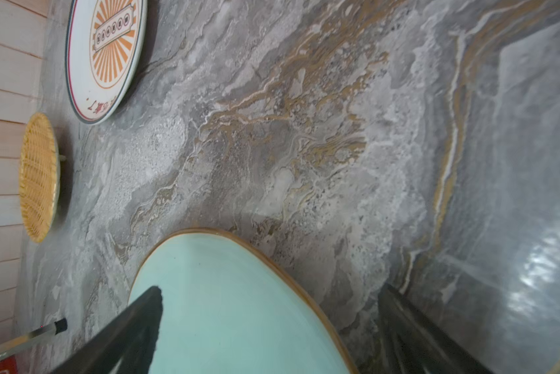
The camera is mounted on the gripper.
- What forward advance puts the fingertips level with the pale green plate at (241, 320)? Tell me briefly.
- The pale green plate at (241, 320): 1.9 centimetres.
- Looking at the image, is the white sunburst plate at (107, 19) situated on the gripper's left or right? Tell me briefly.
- Easy: left.
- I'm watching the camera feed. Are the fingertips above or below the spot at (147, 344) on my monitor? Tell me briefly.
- In the 2D image, the fingertips are above the spot at (147, 344).
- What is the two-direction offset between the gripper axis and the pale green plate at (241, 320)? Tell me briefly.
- Shift 1.5 centimetres left and 4.6 centimetres down.
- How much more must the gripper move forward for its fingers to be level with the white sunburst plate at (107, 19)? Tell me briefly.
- 23.2 centimetres in the pointing direction.
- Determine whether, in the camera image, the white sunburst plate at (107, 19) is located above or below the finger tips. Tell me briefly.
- The white sunburst plate at (107, 19) appears above the finger tips in the camera image.
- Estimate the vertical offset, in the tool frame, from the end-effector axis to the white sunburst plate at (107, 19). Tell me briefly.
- You'd move 11.7 centimetres up.
